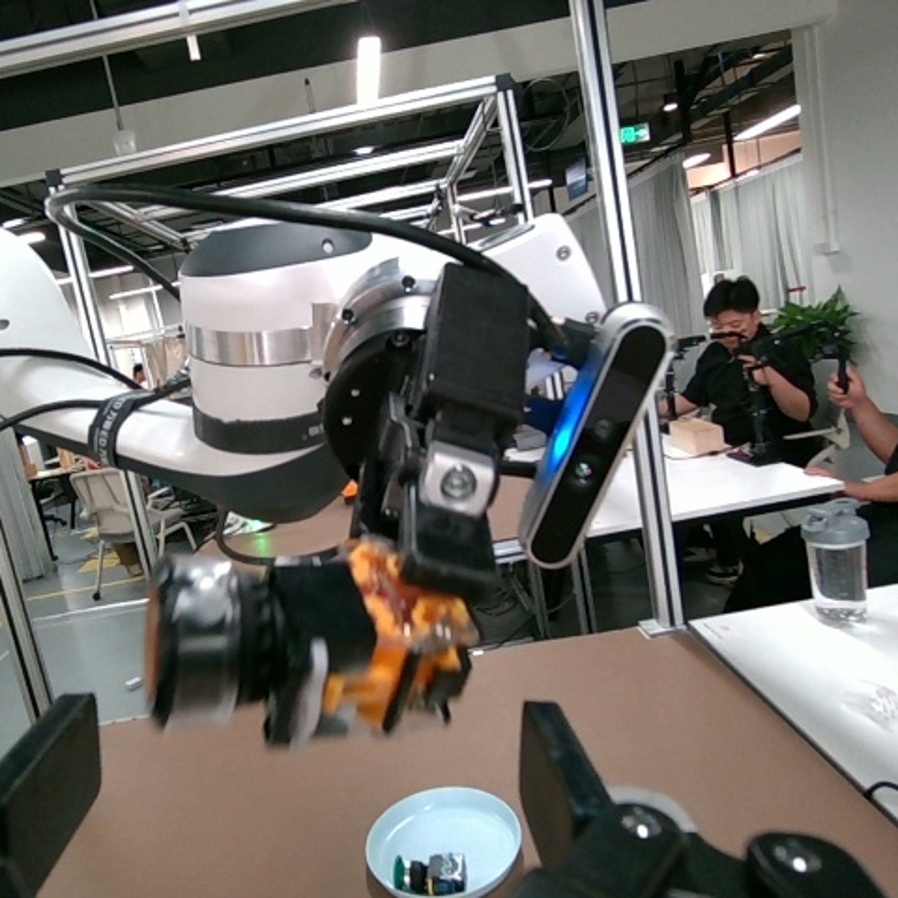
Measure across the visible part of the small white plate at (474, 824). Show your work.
Actual size ≈ 18.0 cm
Edge pixels: (367, 840), (519, 844)
Apparent size = √((519 - 367)² + (844 - 840)²) = 152 px
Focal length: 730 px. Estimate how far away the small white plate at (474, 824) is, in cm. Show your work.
Depth = focal length × actual size / apparent size = 730 × 18.0 / 152 = 86.4 cm
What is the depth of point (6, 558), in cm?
132.7
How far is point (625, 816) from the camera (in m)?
0.106
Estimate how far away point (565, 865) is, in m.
0.099
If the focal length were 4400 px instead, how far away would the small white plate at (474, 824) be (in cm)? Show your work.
Depth = focal length × actual size / apparent size = 4400 × 18.0 / 152 = 521.1 cm
